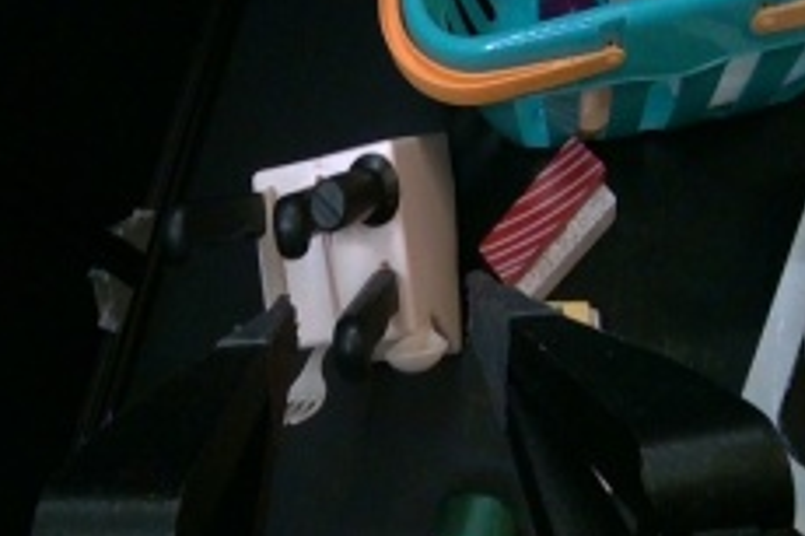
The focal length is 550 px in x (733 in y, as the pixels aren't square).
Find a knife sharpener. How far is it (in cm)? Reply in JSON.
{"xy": [372, 253], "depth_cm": 24.5}
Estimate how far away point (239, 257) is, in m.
0.415
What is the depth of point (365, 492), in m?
0.327
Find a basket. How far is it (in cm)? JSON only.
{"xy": [484, 85], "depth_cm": 24.4}
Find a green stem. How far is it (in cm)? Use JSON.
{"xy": [484, 527], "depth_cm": 26.6}
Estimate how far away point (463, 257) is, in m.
0.352
